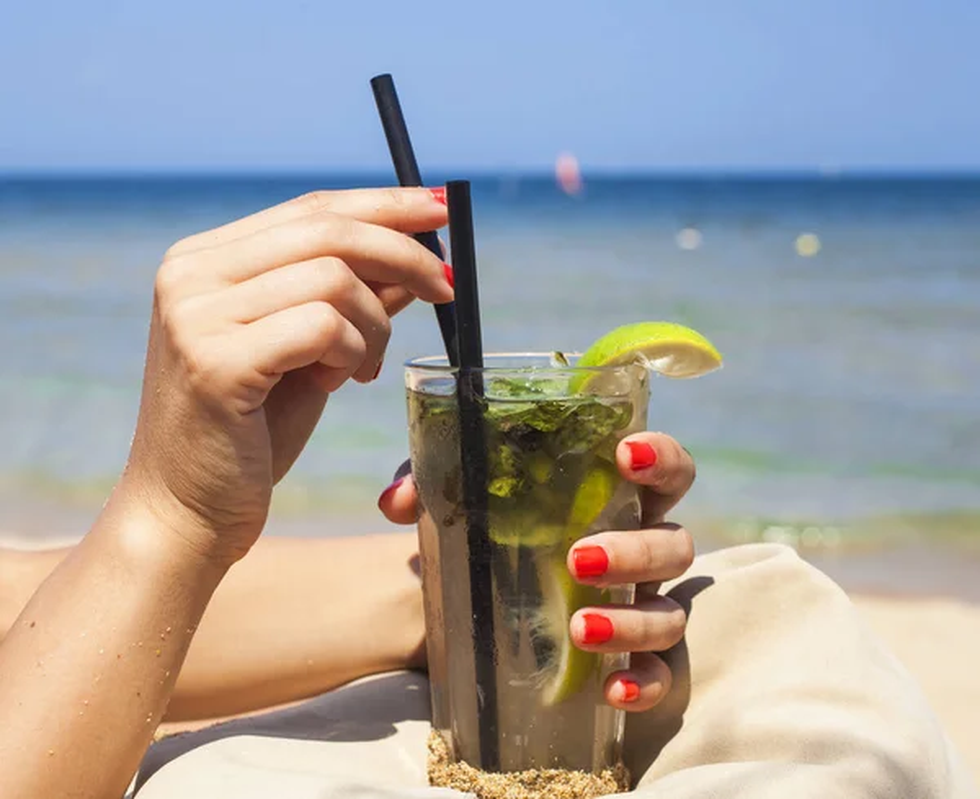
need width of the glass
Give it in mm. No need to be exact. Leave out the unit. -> 71
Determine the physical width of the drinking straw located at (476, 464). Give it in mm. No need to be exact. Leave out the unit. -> 8
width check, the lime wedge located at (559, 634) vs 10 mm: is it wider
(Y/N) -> Y.
